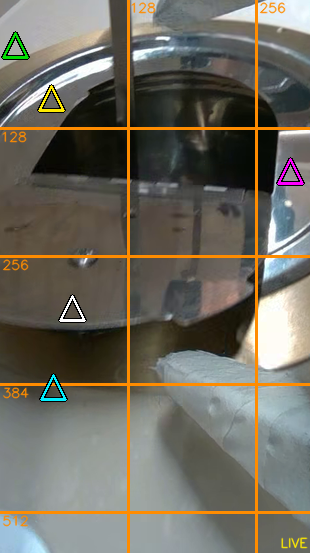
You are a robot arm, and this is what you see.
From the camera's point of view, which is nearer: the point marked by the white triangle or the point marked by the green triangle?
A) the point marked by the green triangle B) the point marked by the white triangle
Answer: B)
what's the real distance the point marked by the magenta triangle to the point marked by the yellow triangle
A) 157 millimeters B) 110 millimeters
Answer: A)
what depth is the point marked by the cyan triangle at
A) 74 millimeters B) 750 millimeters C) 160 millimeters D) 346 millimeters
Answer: C)
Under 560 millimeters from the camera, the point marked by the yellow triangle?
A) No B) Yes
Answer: B)
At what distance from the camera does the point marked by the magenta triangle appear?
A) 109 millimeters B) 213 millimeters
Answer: B)
